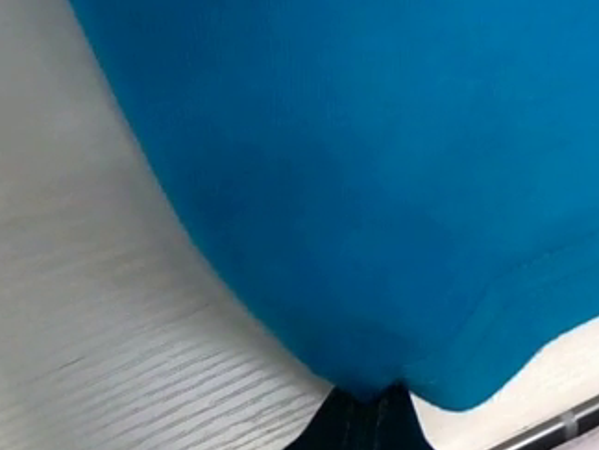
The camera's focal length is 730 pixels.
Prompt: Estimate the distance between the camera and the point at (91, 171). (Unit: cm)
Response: 9.6

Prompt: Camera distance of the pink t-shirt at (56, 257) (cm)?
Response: not in this picture

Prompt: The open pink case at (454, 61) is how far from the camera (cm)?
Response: not in the image

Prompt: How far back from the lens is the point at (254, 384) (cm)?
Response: 13.3

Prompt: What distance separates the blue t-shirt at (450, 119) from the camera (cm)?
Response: 10.5

